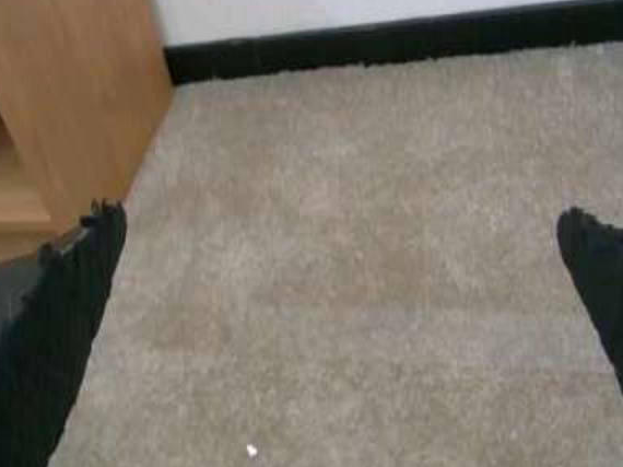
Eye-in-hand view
> How far is the spot at pixel x=545, y=111 from where the picture was taken?
65.5 centimeters.
> How far is the spot at pixel x=188, y=200 from where the picture was taken?
68.2 centimeters.
> How far is the spot at pixel x=341, y=284 from where the picture was taken?
55.5 centimeters.
> How far is the spot at pixel x=497, y=362 from where the picture was taken?
46.7 centimeters.
